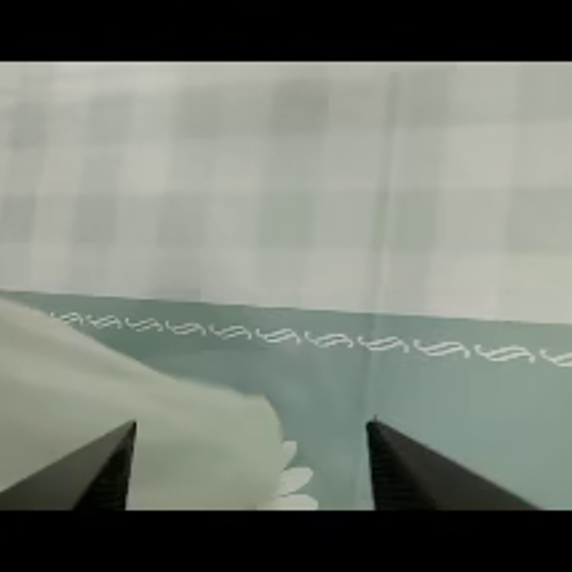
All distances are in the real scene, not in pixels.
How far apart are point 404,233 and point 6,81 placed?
0.37 metres

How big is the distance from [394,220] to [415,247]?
0.02 metres

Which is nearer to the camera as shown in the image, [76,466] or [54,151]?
[76,466]

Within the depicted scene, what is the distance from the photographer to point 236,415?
1.341ft

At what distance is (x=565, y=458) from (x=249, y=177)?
26.3 centimetres

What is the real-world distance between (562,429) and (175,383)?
24.4cm

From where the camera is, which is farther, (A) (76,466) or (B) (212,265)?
(B) (212,265)

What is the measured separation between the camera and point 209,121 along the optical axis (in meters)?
0.45

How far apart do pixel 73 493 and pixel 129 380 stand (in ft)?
1.01

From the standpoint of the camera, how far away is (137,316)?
44.7cm

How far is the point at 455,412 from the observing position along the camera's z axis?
1.187 ft

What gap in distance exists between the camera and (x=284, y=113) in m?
0.43

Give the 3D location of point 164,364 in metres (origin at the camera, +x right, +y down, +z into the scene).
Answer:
(-0.087, 0.057, 0.434)

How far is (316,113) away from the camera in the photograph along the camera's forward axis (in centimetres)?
42.3

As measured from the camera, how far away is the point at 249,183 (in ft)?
1.42

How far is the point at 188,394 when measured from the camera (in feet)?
1.38

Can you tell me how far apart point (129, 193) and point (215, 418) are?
184 mm

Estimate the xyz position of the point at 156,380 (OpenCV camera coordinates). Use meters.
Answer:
(-0.093, 0.068, 0.431)

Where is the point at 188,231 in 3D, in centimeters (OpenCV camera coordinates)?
(-7.1, -4.0, 44.4)

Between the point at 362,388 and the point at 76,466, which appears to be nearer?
the point at 76,466

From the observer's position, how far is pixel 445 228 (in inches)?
15.09
